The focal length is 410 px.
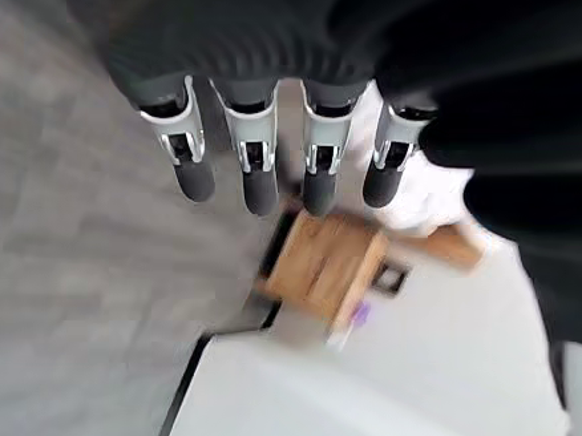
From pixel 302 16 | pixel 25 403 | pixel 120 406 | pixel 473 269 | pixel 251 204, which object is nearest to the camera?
pixel 302 16

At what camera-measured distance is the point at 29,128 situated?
726 mm

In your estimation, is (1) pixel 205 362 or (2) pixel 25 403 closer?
(2) pixel 25 403

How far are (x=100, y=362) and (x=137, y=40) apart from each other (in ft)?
3.715

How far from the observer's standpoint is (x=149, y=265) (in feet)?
3.551

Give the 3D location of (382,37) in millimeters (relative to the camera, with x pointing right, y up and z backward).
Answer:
(14, 27, -69)

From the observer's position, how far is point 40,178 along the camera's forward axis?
76.7 centimetres

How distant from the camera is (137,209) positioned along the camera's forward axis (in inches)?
39.07

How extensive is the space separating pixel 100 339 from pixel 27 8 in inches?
27.64

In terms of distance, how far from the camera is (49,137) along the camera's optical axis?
0.759 meters

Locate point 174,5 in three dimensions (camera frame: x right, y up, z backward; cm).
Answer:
(-1.8, 3.2, -6.9)

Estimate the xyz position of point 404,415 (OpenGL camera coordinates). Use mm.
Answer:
(429, -741, -1480)

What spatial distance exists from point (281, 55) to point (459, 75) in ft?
0.096

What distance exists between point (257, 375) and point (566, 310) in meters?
1.348

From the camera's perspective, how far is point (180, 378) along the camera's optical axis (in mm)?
1354

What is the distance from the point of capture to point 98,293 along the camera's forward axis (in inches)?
37.97

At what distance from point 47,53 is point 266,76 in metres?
0.781

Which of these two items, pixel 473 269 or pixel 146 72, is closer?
pixel 146 72

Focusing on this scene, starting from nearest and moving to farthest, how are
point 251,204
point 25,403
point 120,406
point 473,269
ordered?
point 251,204, point 25,403, point 120,406, point 473,269

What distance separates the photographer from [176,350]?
1292 mm

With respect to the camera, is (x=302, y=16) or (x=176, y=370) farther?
(x=176, y=370)

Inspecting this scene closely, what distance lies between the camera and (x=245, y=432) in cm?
129.7

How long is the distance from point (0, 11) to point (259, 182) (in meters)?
0.686
